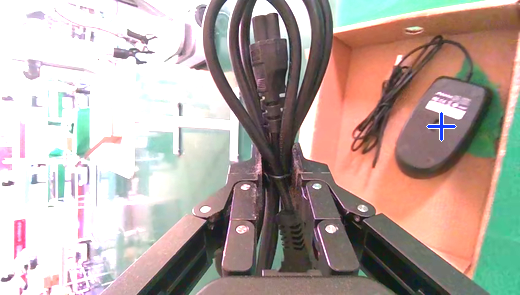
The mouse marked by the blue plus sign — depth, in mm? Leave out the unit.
262
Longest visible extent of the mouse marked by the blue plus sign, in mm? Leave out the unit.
106
